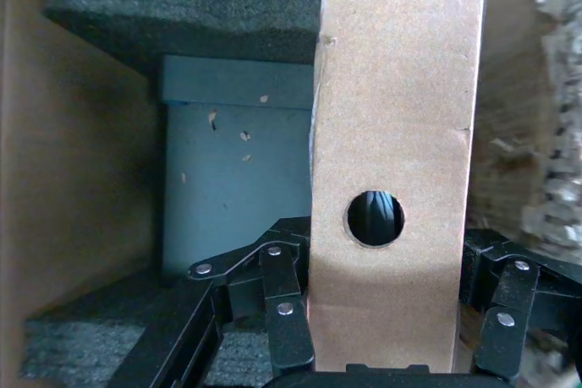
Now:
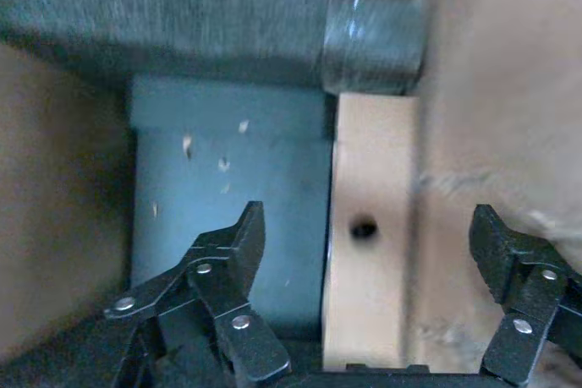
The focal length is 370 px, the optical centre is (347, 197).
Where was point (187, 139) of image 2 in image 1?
[212, 113]
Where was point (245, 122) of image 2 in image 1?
[265, 96]
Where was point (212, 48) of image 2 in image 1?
[238, 26]
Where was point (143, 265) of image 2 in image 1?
[173, 225]
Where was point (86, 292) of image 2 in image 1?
[124, 251]
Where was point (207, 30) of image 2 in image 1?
[233, 10]
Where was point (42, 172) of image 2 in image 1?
[88, 141]
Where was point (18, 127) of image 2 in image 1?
[69, 99]
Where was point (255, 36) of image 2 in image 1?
[276, 13]
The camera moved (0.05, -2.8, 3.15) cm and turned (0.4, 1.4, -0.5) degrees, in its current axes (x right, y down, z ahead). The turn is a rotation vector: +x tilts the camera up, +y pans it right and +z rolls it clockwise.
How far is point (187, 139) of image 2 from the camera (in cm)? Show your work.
Match in image 1: (212, 113)
Lens distortion: small
Without the rotation = (212, 113) rotated by (-0.4, -1.4, 0.5) degrees = (203, 114)
Disparity in y = 114 - 139 = -25 px
Pixels from centre = 114 - 197 = -83 px
Depth = (focal length × move down - pixels from centre × move ahead) / disparity = (370 × (-2.8) - (-83) × 3.15) / (-25) = (-1036 - (-261.45)) / (-25) = -774.55 / (-25) = 31.0 cm
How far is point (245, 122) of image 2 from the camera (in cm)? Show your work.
Match in image 1: (265, 96)
Lens distortion: small
Without the rotation = (265, 96) rotated by (-0.4, -1.4, 0.5) degrees = (257, 97)
Disparity in y = 97 - 122 = -25 px
Pixels from centre = 97 - 197 = -100 px
Depth = (focal length × move down - pixels from centre × move ahead) / disparity = (370 × (-2.8) - (-100) × 3.15) / (-25) = (-1036 - (-315)) / (-25) = -721 / (-25) = 28.8 cm
